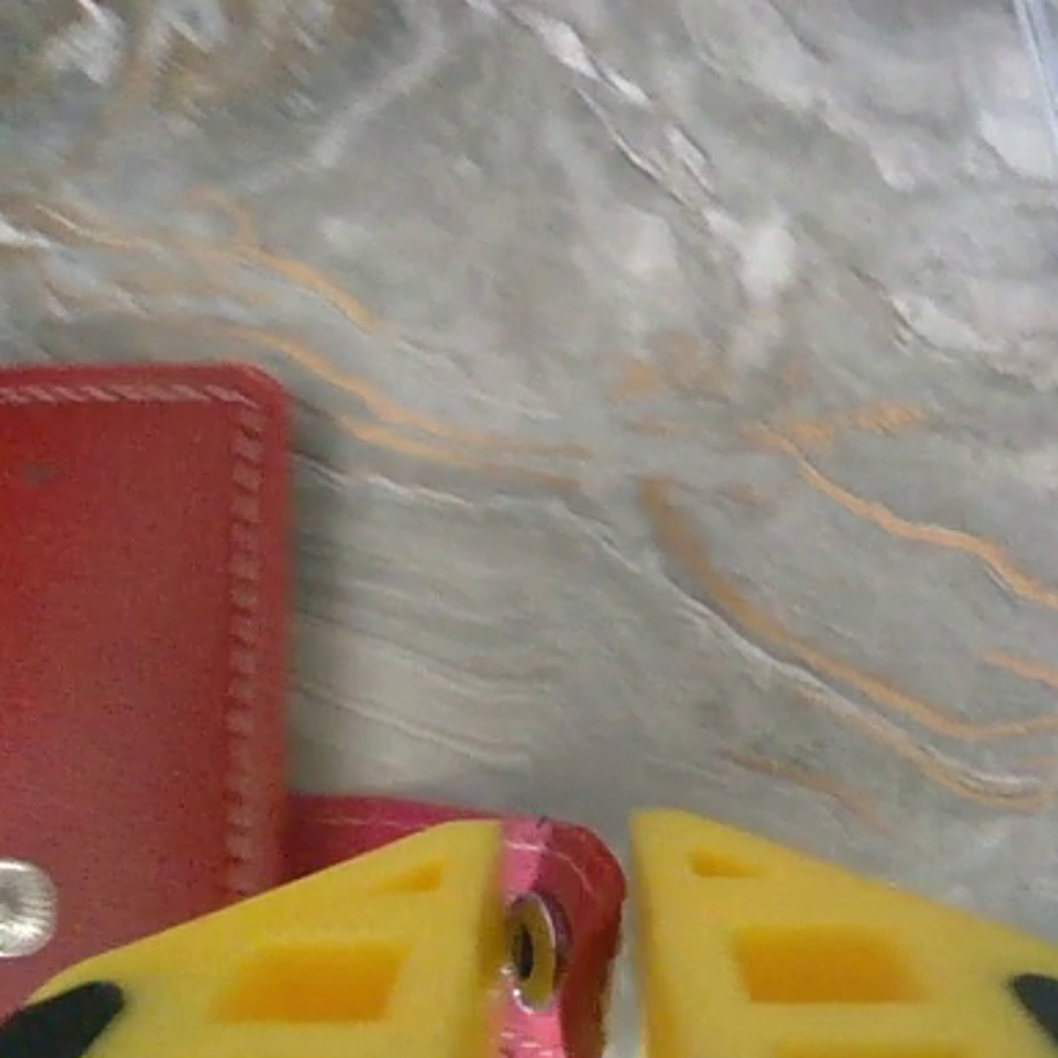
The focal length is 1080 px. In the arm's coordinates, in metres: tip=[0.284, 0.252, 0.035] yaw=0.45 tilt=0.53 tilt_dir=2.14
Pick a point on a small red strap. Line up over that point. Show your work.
Small red strap: pixel (545, 938)
Spot straight below the gripper: (571, 853)
Offset right in the picture ≈ -0.002 m
Offset up in the picture ≈ -0.006 m
Picture right, in the arm's axes = (cos(yaw), sin(yaw)) = (cos(0.45), sin(0.45)) = (0.900, 0.435)
Picture up, in the arm's axes = (-sin(yaw), cos(yaw)) = (-0.435, 0.900)
Move = offset right * picture right + offset up * picture up = -0.002 * (0.900, 0.435) + (-0.006) * (-0.435, 0.900) = (0.001, -0.006) m
Target = tip + move = (0.284, 0.252) + (0.001, -0.006) = (0.285, 0.246) m
Distance to move = sqrt(0.001^2 + (-0.006)^2) = 0.006 m
Lined up before moving (within 0.02 m)? 0.006 < 0.02, so yes
